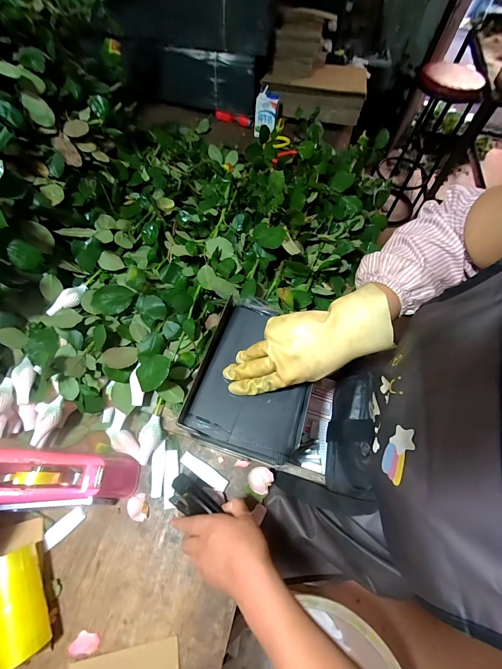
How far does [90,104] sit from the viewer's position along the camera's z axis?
0.600m

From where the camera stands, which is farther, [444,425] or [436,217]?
[436,217]

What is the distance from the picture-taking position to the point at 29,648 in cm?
35.3

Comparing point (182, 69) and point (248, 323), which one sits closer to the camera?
point (248, 323)

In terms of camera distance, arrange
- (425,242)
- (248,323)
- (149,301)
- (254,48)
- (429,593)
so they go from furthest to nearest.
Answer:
(254,48)
(149,301)
(248,323)
(425,242)
(429,593)

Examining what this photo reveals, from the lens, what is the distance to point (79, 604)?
0.413 metres

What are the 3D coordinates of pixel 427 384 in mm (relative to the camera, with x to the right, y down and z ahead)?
(150, 43, 246)

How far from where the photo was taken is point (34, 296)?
0.506 m

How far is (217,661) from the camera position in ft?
1.303

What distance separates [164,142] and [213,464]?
76.9 centimetres

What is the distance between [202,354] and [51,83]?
57.4cm

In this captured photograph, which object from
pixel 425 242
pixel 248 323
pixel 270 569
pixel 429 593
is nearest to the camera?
pixel 429 593

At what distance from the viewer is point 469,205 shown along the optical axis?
1.172 ft

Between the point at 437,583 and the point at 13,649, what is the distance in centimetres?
48.4

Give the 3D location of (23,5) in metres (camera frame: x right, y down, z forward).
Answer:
(-0.385, -0.558, 0.490)

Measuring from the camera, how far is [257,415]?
0.387m

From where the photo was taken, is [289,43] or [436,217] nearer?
[436,217]

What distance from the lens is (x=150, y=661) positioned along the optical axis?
1.266 ft

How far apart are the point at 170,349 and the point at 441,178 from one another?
7.903 feet

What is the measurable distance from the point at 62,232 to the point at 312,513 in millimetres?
656

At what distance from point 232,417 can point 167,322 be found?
0.236 m

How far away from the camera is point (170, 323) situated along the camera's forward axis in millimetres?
530

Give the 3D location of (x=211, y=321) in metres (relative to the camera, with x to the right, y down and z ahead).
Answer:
(-0.079, -0.026, 0.578)
